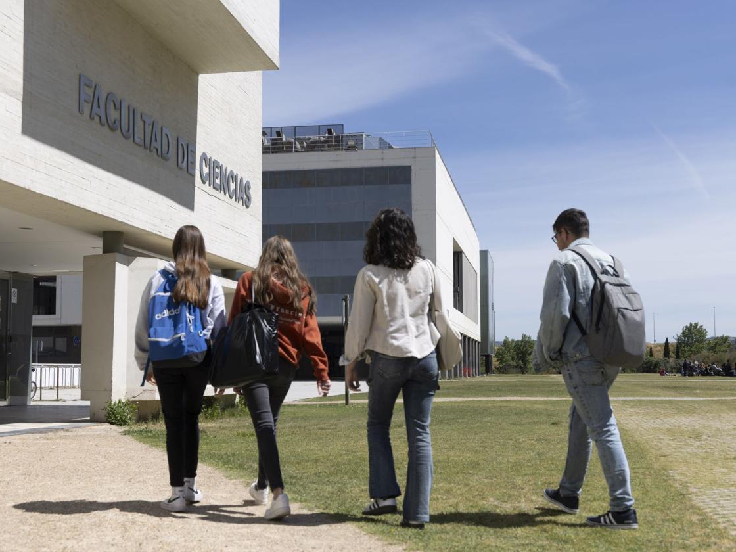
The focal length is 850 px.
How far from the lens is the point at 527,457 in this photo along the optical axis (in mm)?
9307

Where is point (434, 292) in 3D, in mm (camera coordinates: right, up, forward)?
(438, -107, 5616)

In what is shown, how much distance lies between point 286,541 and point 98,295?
9835 millimetres

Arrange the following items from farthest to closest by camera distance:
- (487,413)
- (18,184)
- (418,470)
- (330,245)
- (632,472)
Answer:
(330,245), (487,413), (18,184), (632,472), (418,470)

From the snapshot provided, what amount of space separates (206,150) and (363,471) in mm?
10309

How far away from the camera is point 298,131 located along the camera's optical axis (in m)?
56.1

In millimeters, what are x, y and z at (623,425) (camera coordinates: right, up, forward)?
(4268, -2493, 14133)

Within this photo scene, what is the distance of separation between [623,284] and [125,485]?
4.26 m

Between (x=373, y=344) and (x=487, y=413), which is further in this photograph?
(x=487, y=413)

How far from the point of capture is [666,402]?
859 inches

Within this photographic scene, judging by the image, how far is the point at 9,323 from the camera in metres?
18.5

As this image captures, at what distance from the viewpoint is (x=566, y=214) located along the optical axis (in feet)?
19.0

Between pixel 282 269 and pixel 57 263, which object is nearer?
pixel 282 269

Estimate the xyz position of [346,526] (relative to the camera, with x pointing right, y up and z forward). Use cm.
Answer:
(-14, -161, 544)

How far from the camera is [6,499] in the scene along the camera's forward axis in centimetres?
627

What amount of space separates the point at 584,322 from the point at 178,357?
8.69ft

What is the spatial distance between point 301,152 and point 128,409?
4189 centimetres

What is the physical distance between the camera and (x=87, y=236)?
14841 millimetres

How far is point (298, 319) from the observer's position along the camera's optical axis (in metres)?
5.79

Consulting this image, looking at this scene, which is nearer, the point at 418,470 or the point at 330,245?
the point at 418,470

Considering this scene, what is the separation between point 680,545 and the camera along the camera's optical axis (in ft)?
16.4

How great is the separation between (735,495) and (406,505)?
3.27 meters

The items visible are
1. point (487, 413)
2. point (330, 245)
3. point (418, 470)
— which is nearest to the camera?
point (418, 470)
